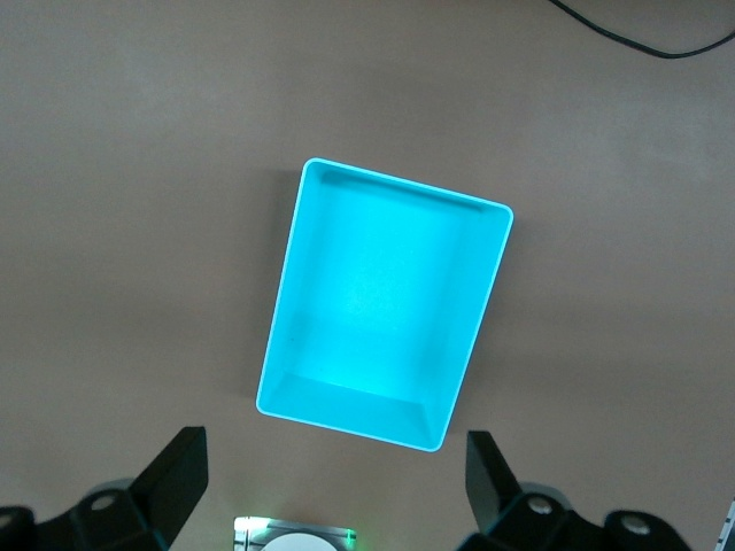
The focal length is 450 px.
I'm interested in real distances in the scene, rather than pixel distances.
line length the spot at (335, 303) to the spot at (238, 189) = 202 millimeters
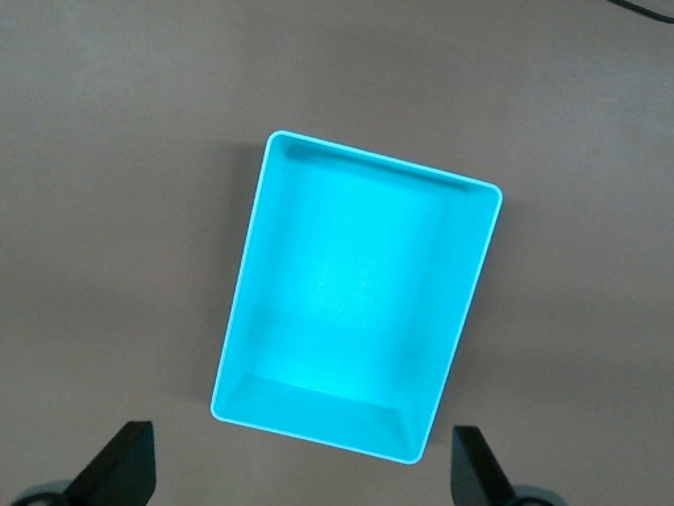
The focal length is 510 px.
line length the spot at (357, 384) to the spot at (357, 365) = 26 millimeters
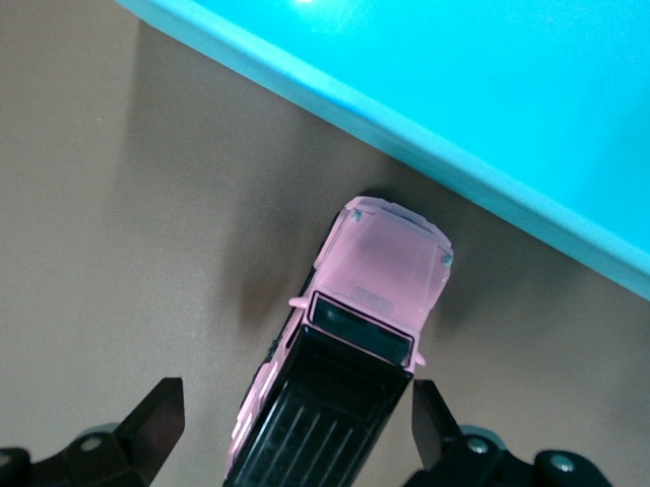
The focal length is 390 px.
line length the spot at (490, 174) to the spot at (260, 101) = 97 millimeters
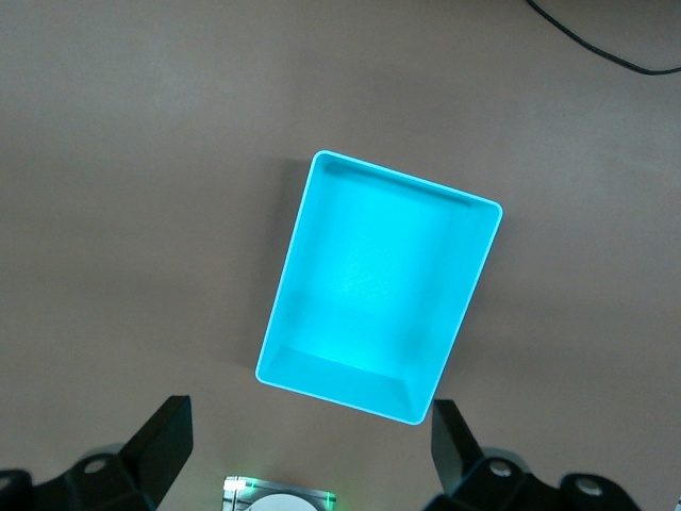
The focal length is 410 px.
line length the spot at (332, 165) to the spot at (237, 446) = 497 millimeters
